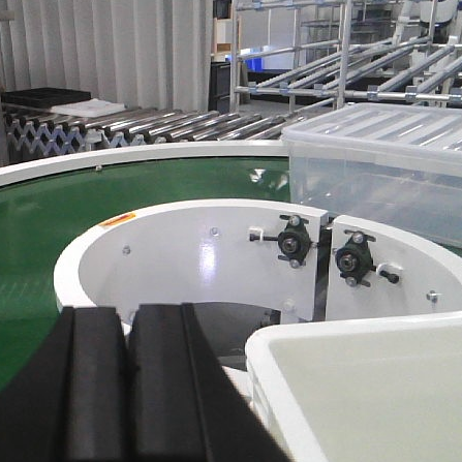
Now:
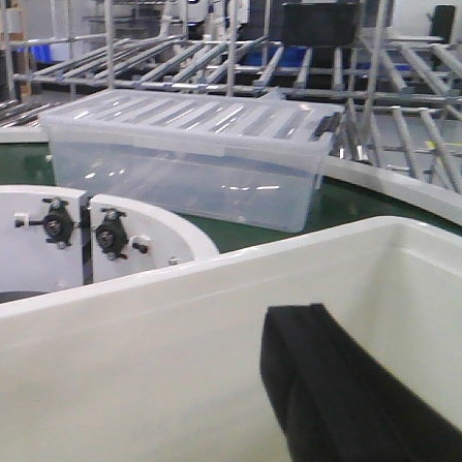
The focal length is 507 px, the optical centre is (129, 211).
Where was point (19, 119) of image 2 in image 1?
[240, 132]
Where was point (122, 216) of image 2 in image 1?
[370, 240]
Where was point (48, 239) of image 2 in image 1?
[280, 256]
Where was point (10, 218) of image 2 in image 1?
[245, 232]
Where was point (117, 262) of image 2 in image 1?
[357, 288]
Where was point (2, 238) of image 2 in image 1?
[235, 250]
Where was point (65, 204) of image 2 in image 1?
[305, 222]
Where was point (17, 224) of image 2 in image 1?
[251, 238]
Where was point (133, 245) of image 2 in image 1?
[381, 273]
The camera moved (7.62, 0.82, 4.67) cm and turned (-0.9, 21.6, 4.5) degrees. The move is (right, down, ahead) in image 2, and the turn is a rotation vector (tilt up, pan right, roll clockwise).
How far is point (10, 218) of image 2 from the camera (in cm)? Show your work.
Match in image 1: (245, 232)
Lens distortion: small
With the camera's turn undone = (245, 232) rotated by (0.9, -21.6, -4.5) degrees = (52, 222)
Disparity in x = 52 - 10 = 42 px
Pixels from centre = 52 - 129 = -77 px
Depth = (focal length * move right - pixels from centre * move ahead) / disparity = (507 * 7.62 - (-77) * 4.67) / 42 = (3863.34 - (-359.59)) / 42 = 4222.93 / 42 = 100.5 cm
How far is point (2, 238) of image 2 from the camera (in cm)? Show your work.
Match in image 1: (235, 250)
Lens distortion: small
With the camera's turn undone = (235, 250) rotated by (0.9, -21.6, -4.5) degrees = (44, 241)
Disparity in x = 44 - 2 = 42 px
Pixels from centre = 44 - 129 = -85 px
Depth = (focal length * move right - pixels from centre * move ahead) / disparity = (507 * 7.62 - (-85) * 4.67) / 42 = (3863.34 - (-396.95)) / 42 = 4260.29 / 42 = 101.4 cm
